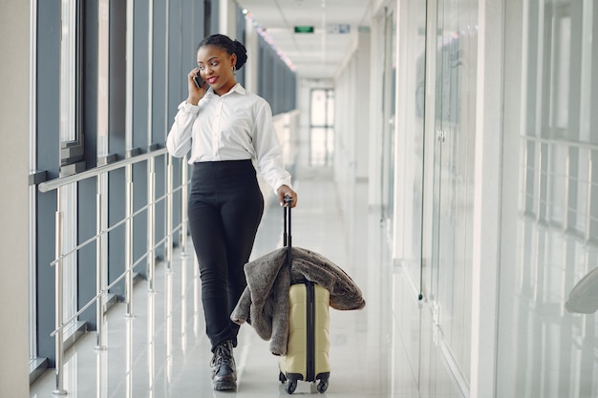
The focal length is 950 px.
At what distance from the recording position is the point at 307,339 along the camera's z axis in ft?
13.5

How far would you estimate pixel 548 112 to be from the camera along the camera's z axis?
304 cm

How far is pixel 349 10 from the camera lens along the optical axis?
1323cm

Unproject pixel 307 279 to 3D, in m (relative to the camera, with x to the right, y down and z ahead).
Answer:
(0.04, 0.35, 4.11)

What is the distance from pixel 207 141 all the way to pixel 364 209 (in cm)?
801

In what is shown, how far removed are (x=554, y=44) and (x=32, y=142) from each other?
265 centimetres

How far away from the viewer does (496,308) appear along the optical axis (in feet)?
12.5

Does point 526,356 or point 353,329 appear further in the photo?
point 353,329

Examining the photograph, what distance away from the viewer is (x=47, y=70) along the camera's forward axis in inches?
177

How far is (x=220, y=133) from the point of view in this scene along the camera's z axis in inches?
168

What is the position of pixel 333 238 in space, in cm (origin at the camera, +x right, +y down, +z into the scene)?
(34, 39, 935)

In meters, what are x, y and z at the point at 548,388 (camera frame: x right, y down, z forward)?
(0.78, 0.60, 2.97)

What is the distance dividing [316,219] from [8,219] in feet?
24.9

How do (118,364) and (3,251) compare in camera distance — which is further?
(118,364)

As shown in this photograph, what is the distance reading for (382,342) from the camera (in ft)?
17.1

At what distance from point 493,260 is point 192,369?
1.65 meters

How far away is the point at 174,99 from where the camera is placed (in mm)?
8930

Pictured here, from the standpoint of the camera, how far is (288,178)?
4297mm

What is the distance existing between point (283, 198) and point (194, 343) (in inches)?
53.4

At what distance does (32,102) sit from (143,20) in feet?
10.4

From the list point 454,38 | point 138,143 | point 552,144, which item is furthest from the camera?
point 138,143

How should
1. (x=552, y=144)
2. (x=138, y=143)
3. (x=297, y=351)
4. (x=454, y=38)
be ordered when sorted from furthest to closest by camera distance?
(x=138, y=143), (x=454, y=38), (x=297, y=351), (x=552, y=144)
